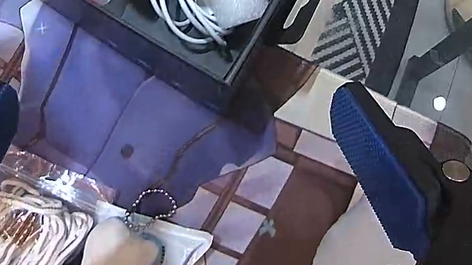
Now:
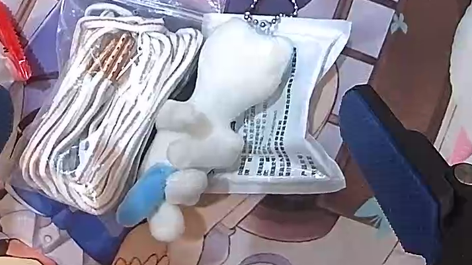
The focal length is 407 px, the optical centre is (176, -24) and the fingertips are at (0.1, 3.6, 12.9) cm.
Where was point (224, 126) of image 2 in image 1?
out of view
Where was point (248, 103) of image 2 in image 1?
out of view
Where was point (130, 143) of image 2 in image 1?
out of view
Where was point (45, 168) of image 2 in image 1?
out of view
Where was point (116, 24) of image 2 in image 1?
[22, 204]
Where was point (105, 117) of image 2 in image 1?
out of view
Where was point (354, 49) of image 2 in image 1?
[222, 245]
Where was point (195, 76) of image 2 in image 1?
[82, 253]
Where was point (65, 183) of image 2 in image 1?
out of view
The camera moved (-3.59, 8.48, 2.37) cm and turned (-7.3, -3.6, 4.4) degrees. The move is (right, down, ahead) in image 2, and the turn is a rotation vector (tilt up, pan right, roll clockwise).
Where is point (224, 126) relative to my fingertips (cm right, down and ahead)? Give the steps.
Match in image 1: out of view, so can't triangulate
Depth by eye ≈ 15.9 cm
Right of the camera ≈ 2.0 cm
Down from the camera ≈ 6.2 cm
Offset = (right, down, depth) - fingertips = (2.0, 6.2, 15.9) - (0.1, 3.6, 12.9) = (1.9, 2.6, 3.0) cm
Between the fingers? no
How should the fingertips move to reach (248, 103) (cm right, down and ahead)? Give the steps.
Match in image 1: out of view, so can't triangulate
Depth by eye ≈ 15.8 cm
Right of the camera ≈ 2.9 cm
Down from the camera ≈ 5.2 cm
Offset = (right, down, depth) - fingertips = (2.9, 5.2, 15.8) - (0.1, 3.6, 12.9) = (2.8, 1.6, 2.9) cm
Between the fingers? no
